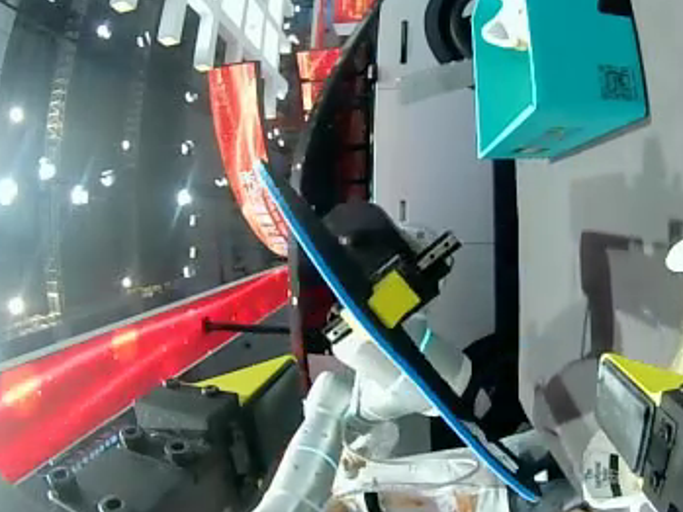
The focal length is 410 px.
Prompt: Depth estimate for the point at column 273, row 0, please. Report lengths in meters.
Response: Around 6.240 m.

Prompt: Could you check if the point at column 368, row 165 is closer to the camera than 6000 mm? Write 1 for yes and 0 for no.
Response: 1

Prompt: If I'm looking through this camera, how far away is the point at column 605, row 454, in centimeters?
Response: Around 20.9 cm.

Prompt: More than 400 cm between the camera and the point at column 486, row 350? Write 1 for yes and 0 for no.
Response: 0

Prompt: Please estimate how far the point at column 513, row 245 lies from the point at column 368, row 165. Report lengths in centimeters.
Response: Around 115.1 cm.

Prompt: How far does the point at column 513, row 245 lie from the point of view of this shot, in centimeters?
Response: Around 262.5 cm.

